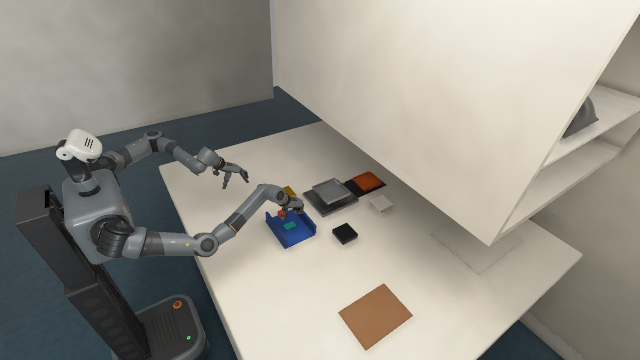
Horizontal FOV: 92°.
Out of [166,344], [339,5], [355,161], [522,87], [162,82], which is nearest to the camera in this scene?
[522,87]

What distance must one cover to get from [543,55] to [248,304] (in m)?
1.286

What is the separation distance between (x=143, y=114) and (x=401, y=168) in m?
3.807

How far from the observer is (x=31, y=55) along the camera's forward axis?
305.2 centimetres

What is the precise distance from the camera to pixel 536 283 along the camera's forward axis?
1.457m

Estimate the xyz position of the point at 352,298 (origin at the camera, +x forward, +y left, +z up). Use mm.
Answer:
(1347, -141, -514)

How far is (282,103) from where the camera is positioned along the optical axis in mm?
4738

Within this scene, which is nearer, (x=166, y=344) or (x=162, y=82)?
(x=166, y=344)

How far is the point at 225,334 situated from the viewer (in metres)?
2.048

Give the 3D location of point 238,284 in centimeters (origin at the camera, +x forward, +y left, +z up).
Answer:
(136.9, 35.9, -46.1)

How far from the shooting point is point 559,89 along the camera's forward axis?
705 millimetres

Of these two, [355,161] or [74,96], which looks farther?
[74,96]

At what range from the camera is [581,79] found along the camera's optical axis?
0.666 meters

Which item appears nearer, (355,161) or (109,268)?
(355,161)

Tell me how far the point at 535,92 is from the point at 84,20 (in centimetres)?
399.7

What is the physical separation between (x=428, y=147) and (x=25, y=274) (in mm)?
2956

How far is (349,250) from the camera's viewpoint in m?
1.547

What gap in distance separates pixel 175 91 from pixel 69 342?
2983mm

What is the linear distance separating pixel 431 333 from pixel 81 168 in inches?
56.38

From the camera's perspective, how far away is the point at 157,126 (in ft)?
13.203

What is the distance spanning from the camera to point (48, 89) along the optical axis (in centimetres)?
326.9

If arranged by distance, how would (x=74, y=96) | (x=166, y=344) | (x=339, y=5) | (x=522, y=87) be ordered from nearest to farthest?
(x=522, y=87) < (x=339, y=5) < (x=166, y=344) < (x=74, y=96)

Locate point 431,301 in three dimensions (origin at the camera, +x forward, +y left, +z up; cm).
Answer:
(135.6, -48.7, -53.1)
